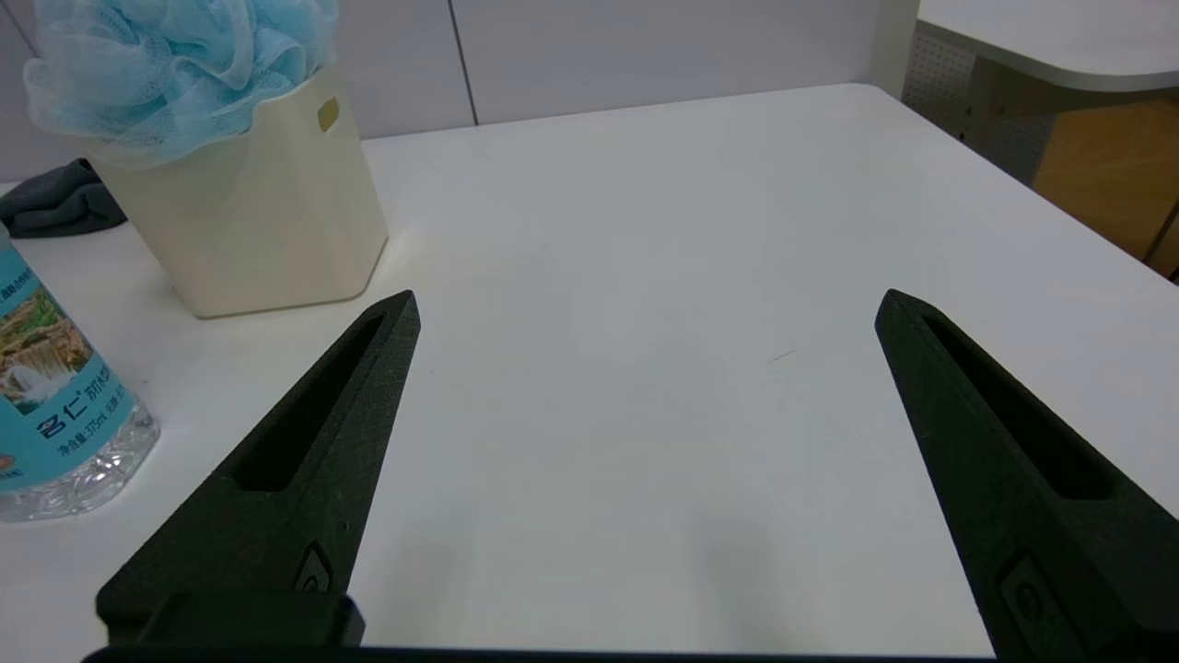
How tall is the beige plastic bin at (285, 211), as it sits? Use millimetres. approximately 118 mm
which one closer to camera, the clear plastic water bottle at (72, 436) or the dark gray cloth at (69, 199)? the clear plastic water bottle
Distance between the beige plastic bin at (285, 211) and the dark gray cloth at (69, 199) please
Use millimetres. approximately 305 mm
